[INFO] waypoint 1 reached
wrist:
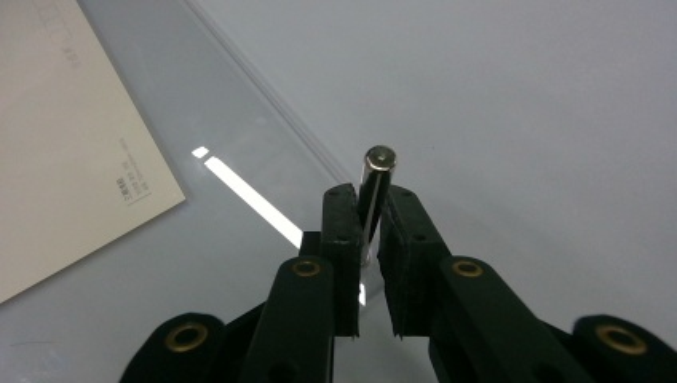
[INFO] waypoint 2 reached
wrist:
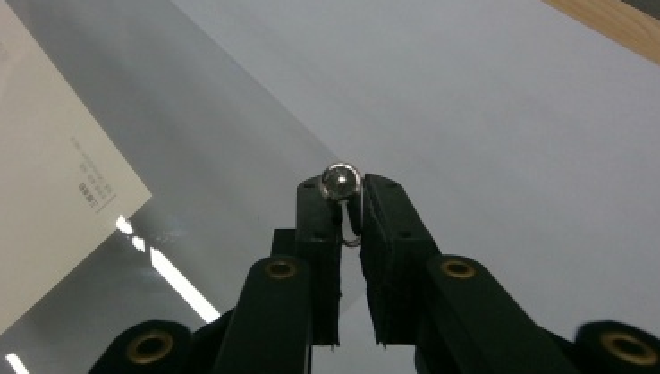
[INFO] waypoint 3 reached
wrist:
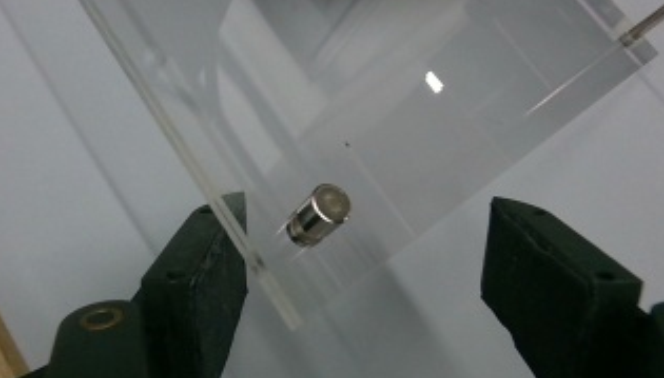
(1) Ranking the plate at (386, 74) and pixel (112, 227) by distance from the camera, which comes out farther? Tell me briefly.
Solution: Farther: the plate at (386, 74)
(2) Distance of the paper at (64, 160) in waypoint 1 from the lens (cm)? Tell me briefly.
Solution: Estimated at 14.3 cm.
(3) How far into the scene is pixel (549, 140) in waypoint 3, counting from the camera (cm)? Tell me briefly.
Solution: Looks like 17.9 cm.
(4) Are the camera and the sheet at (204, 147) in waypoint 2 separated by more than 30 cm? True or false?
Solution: false
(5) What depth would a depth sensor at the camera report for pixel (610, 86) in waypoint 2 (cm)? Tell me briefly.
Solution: I'd say 27.4 cm.
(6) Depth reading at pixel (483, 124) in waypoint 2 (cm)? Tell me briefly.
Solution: It's about 25.5 cm away.
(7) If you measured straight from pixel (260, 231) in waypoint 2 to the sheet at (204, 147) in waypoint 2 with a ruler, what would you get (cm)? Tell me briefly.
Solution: About 6.5 cm apart.
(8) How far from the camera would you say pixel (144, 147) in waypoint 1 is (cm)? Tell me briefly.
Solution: Looks like 14.5 cm.
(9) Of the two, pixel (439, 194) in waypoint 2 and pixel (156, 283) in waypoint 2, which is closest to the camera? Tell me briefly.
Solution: Pixel (156, 283) in waypoint 2 is closer to the camera.
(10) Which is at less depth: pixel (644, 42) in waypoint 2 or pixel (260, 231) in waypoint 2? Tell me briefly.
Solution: Pixel (260, 231) in waypoint 2.
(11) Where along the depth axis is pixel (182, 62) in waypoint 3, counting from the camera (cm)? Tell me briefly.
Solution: Depth: 14.6 cm.
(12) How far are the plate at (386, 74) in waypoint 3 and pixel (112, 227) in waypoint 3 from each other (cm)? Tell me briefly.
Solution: Roughly 10.6 cm in a straight line.
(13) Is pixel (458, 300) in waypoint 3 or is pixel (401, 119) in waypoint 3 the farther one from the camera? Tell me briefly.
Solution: My answer is pixel (401, 119) in waypoint 3.
